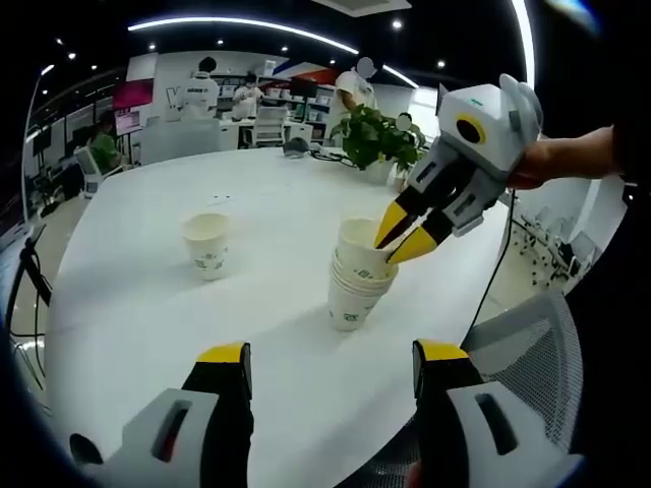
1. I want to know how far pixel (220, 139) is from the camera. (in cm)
About 92.9 centimetres.
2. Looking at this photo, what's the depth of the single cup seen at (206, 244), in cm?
About 24.7 centimetres.
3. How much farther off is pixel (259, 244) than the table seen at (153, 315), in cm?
About 17.9 centimetres.
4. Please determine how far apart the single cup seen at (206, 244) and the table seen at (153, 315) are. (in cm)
About 13.8 centimetres.
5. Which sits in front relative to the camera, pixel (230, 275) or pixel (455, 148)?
Pixel (455, 148).
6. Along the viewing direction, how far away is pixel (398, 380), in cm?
About 21.8 centimetres.
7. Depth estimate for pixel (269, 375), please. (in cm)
About 20.2 centimetres.
